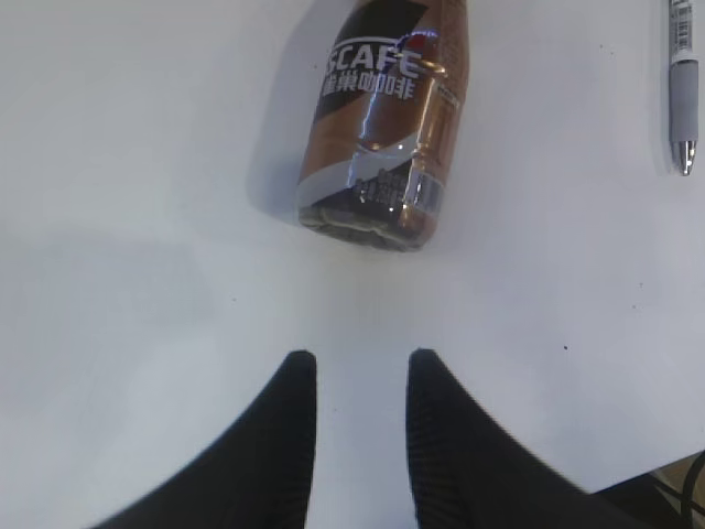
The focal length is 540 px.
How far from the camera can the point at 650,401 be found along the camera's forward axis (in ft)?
0.874

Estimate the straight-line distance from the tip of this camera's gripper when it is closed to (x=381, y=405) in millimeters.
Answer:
135

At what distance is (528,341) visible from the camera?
0.851 ft

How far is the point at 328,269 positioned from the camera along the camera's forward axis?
248mm

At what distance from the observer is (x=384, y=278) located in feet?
0.825

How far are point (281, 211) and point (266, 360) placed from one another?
68mm

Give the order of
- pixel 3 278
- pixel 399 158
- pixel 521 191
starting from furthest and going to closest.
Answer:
pixel 521 191
pixel 3 278
pixel 399 158

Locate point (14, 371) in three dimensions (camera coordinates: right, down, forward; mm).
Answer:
(-142, 52, 229)

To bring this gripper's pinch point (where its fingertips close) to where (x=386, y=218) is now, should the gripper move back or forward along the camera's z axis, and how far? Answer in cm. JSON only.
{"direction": "forward", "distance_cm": 7.2}

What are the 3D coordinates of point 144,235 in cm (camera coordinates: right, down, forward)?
(-9.1, -0.5, 23.8)

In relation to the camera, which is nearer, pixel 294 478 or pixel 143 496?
pixel 294 478

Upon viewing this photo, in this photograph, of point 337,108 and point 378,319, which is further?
point 378,319

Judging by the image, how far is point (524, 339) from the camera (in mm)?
259

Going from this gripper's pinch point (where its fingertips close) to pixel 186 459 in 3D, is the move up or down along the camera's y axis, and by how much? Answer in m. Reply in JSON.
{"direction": "down", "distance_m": 0.060}

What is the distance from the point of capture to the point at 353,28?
208 mm

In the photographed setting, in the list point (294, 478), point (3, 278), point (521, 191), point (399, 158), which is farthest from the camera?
point (521, 191)

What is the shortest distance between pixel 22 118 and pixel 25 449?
13.9 centimetres

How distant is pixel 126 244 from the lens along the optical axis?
0.778 feet

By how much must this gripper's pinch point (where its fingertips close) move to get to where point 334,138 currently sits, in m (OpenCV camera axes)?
(-0.009, -0.071, 0.078)

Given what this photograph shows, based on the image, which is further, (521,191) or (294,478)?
(521,191)

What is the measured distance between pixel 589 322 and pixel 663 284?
0.043 meters

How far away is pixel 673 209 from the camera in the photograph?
0.893 ft

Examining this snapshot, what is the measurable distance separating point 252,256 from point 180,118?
0.227 ft

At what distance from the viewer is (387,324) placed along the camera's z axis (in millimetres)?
251

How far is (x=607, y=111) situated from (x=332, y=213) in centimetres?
16.2

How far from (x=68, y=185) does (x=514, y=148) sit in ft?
0.667

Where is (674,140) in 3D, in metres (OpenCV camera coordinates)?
(0.158, -0.052, 0.269)
